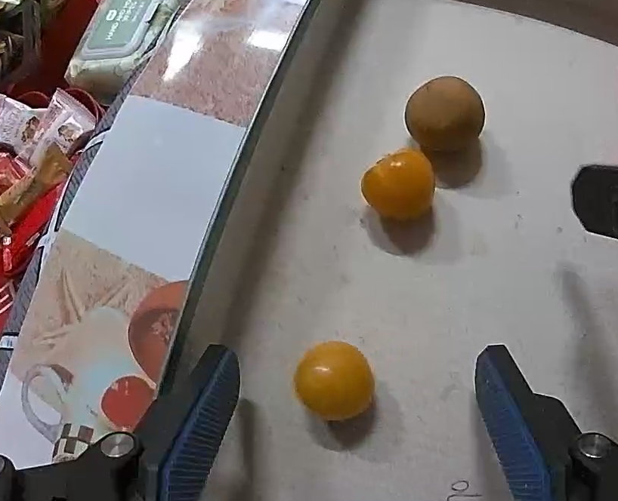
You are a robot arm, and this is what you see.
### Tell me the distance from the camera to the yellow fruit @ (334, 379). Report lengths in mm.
118 millimetres

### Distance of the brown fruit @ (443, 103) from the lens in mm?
132 millimetres

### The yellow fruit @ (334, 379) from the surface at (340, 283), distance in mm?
34 millimetres

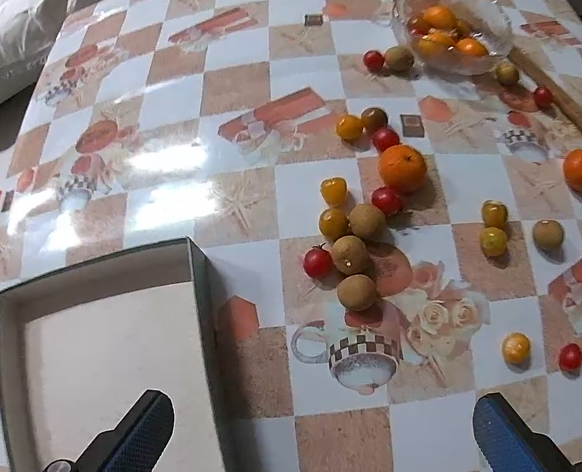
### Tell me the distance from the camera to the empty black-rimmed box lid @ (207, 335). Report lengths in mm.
223 millimetres

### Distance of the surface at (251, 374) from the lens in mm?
236 millimetres

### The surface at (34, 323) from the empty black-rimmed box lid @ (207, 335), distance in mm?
188 millimetres

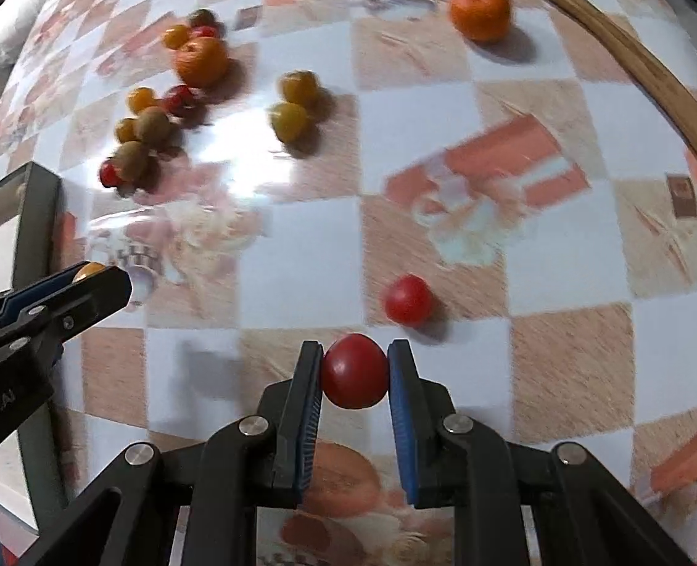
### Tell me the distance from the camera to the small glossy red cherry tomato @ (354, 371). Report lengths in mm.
106 millimetres

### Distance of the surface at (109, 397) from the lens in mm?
203 millimetres

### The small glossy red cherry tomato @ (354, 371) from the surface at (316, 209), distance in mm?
104 millimetres

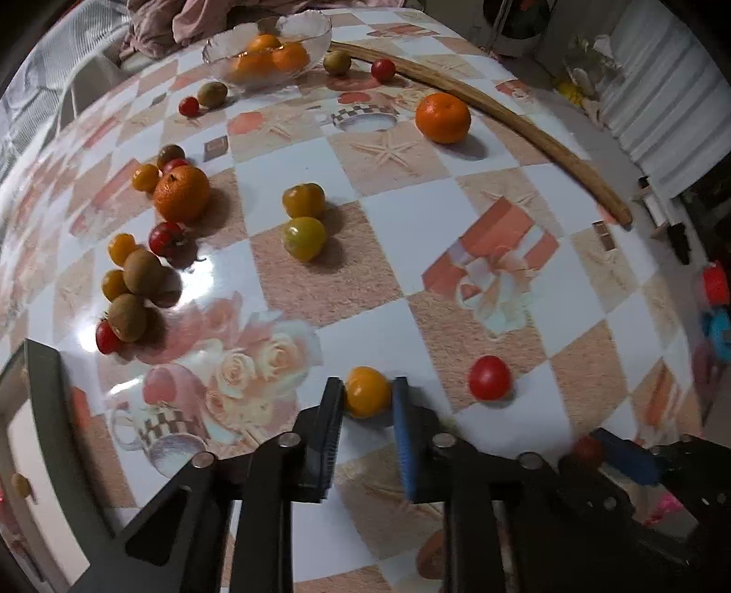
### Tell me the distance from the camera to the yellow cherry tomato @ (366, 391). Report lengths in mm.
112 millimetres

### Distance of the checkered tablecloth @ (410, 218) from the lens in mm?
156 millimetres

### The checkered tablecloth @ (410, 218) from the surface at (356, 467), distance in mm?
133 millimetres

